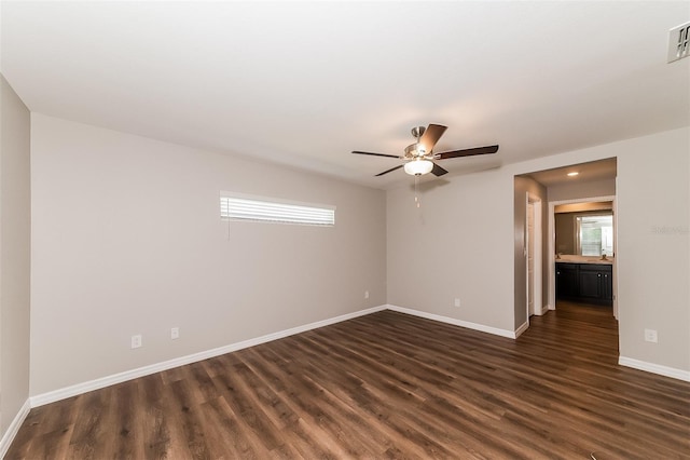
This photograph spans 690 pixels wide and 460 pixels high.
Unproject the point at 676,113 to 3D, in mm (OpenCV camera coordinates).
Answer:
(2935, -1026, 2408)

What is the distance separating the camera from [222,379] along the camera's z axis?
273 centimetres

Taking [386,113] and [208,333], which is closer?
[386,113]

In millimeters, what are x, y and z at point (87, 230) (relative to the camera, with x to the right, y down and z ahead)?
(-2428, 5, 2568)

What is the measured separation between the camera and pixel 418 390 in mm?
2498

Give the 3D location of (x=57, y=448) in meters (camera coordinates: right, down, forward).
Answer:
(-1.92, 1.46, 1.82)

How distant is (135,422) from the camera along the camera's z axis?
2.08 metres

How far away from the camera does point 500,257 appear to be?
398 cm

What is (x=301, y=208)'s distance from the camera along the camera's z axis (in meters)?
4.22

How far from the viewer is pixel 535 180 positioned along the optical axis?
469 centimetres

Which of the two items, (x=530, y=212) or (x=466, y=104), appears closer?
(x=466, y=104)

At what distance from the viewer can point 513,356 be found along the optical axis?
3.21 m

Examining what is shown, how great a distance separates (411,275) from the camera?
203 inches

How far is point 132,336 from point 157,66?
255 centimetres

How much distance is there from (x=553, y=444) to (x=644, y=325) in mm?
2161

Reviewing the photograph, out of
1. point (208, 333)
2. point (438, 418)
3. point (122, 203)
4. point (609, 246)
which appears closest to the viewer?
point (438, 418)

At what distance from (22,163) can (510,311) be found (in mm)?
5487

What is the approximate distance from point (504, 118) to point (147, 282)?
153 inches

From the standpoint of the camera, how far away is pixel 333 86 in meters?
1.97

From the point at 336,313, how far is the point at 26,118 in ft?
13.8

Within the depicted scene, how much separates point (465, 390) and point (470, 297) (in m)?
2.07

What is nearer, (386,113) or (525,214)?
(386,113)

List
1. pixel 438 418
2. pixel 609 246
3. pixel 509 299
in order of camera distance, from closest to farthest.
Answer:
1. pixel 438 418
2. pixel 509 299
3. pixel 609 246
